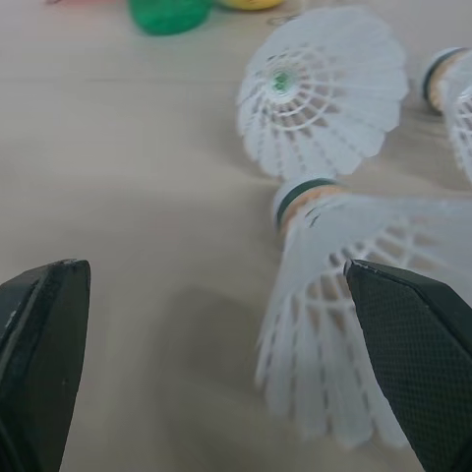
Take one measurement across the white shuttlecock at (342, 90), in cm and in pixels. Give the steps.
True span ≈ 7.0 cm
Endpoints: (238, 97), (407, 86)
Span in pixels = sqrt((407 - 238)^2 + (97 - 86)^2) = 169 px
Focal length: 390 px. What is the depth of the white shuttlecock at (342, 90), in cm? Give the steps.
Depth = focal length * true span / span in pixels = 390 * 7.0 / 169 = 16.2 cm
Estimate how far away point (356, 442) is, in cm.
8.5
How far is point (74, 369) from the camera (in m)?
0.080
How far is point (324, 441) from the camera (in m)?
0.086
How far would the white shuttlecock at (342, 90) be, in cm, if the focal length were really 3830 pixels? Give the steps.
Depth = focal length * true span / span in pixels = 3830 * 7.0 / 169 = 158.6 cm
